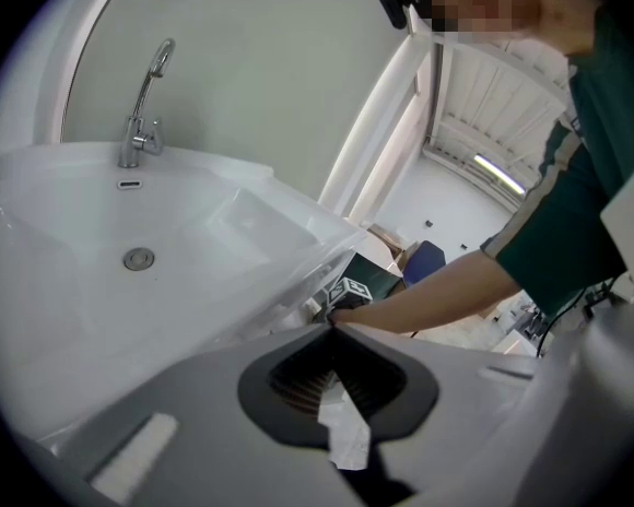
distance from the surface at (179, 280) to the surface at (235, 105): 0.7 metres.
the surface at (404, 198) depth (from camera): 3.7 metres.
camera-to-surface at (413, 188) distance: 3.5 metres.
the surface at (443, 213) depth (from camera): 3.3 metres.
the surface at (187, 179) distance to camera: 0.3 metres.
